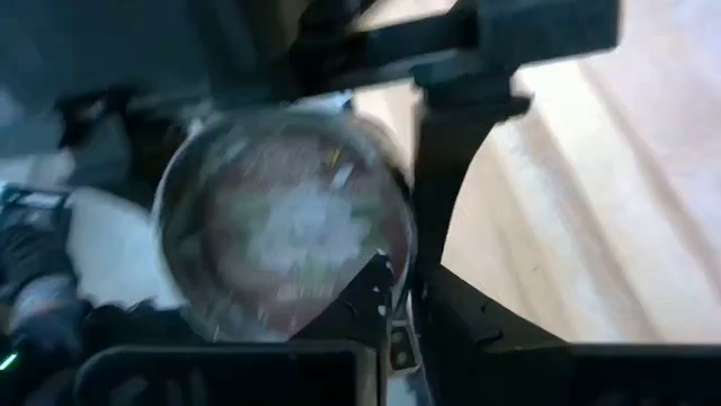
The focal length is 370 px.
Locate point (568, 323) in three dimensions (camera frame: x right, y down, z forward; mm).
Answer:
(154, 88, 269)

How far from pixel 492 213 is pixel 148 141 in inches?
11.09

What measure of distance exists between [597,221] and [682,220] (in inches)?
1.87

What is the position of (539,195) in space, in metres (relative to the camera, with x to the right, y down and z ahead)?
(0.147, -0.008, 0.301)

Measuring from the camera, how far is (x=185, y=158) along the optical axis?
0.407ft

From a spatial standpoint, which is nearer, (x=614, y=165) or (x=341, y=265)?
(x=341, y=265)

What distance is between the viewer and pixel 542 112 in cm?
31.2

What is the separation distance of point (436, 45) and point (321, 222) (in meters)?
0.074

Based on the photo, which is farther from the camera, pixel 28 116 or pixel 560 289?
pixel 560 289

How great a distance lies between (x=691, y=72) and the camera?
0.247 m

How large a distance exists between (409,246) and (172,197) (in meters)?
0.087

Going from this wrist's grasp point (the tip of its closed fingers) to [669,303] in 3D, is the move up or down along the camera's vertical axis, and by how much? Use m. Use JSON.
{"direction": "down", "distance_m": 0.045}

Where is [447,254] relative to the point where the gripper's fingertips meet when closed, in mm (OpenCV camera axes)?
(72, 28, 241)

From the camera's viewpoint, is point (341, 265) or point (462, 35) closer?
point (462, 35)

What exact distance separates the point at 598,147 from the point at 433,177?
232 mm

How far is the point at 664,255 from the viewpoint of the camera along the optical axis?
0.239m

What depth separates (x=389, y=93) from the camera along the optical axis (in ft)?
1.461

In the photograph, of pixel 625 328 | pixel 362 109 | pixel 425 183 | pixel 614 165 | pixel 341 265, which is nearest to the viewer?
pixel 425 183

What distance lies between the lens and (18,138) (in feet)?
0.354

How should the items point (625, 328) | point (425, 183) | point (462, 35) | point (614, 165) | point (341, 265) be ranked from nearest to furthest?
point (462, 35) → point (425, 183) → point (341, 265) → point (625, 328) → point (614, 165)

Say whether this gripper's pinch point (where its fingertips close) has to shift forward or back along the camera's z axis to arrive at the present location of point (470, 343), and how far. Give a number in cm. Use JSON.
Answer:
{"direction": "back", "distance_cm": 5.2}

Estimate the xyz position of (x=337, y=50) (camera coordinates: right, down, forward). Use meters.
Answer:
(-0.007, -0.043, 0.101)

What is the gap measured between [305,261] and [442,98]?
7.9 centimetres

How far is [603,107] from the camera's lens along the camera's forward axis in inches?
11.00

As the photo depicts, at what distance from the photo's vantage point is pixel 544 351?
1.50 inches

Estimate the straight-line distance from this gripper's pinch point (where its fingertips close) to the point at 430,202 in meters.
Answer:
0.026

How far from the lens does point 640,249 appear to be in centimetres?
24.8
